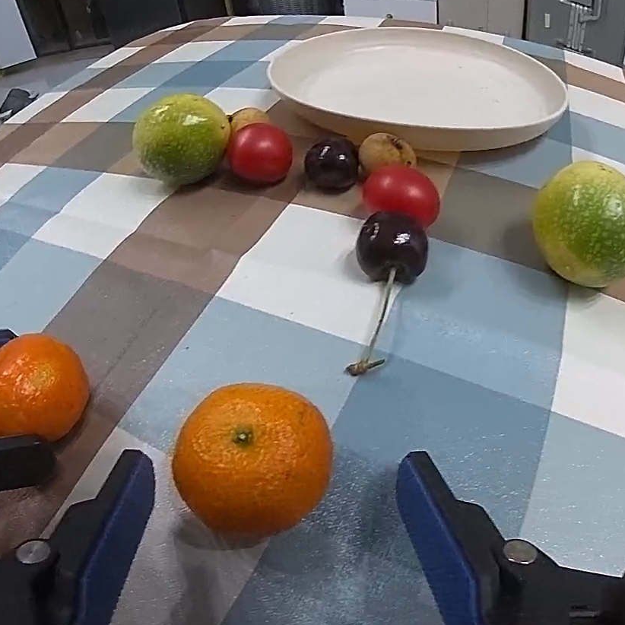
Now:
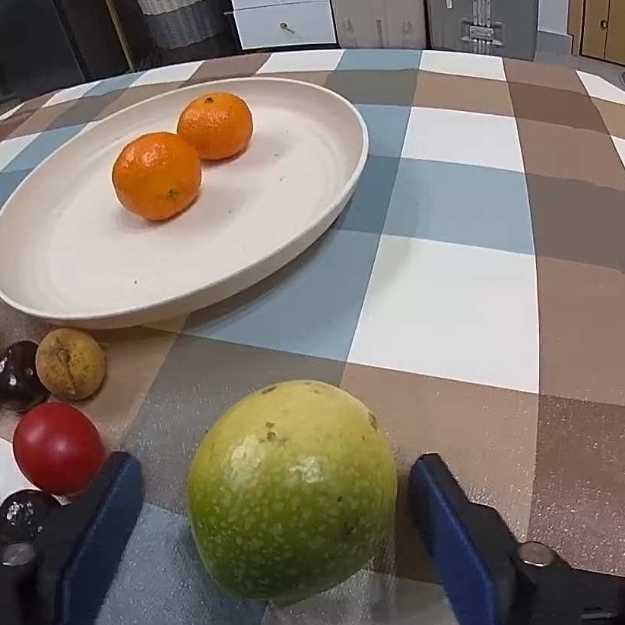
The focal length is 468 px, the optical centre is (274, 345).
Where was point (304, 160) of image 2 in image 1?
[508, 94]
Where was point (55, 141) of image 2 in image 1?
[258, 47]
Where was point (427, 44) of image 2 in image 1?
hidden
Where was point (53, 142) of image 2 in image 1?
[257, 48]
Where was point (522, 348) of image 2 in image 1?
out of view
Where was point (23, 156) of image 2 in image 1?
[224, 53]
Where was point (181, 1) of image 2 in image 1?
out of view
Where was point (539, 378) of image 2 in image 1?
out of view
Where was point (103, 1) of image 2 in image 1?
out of view
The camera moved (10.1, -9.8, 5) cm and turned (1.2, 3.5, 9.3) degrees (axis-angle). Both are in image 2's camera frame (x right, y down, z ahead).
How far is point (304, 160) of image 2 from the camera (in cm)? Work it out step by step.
In image 1: (508, 94)
Lens distortion: too large to triangulate
Depth by eye ~ 22.4 cm
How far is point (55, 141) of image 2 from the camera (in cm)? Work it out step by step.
In image 1: (258, 47)
Lens distortion: too large to triangulate
Depth by eye ~ 33.6 cm
